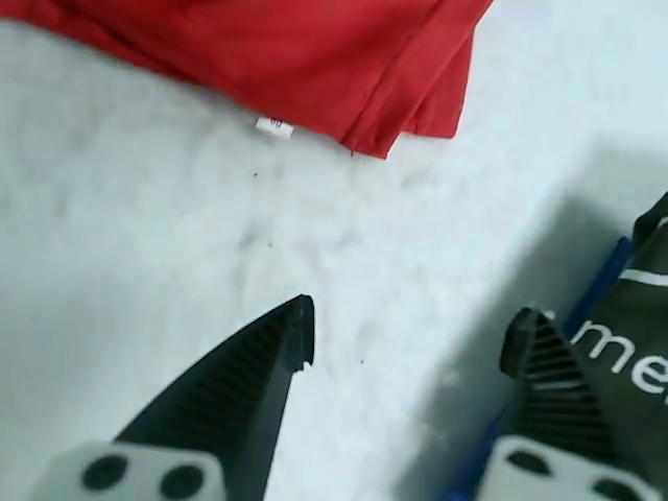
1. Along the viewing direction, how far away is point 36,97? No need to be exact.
roughly 18 cm
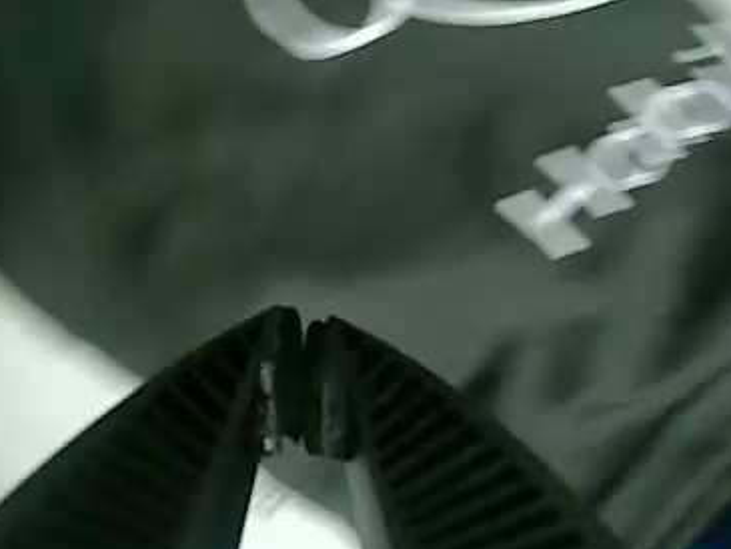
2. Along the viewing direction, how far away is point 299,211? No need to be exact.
roughly 20 cm
